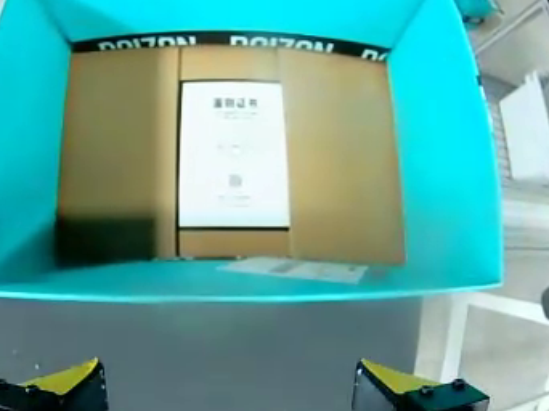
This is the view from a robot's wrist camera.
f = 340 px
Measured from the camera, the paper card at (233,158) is 34.8 cm away.
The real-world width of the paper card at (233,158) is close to 11.4 cm.
